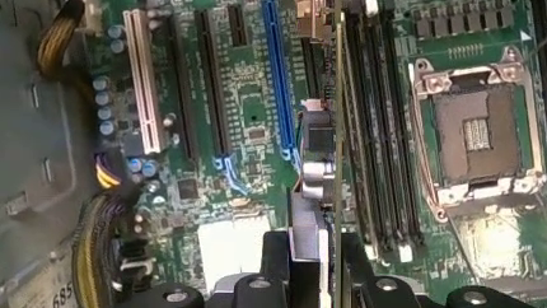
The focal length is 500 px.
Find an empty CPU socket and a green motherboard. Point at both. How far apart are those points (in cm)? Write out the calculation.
Empty CPU socket: pixel (478, 131), depth ≈ 30.8 cm
Green motherboard: pixel (237, 83), depth ≈ 30.8 cm
Gap across the image ≈ 15.2 cm
Depth gap = 30.8 − 30.8 = 0.0 cm
Total distance = √(gap across the image² + depth gap²) = √(15.2² + 0.0²) = 15.2 cm
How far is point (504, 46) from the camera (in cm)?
30.7
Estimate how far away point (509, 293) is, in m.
0.256
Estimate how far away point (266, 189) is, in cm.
31.1
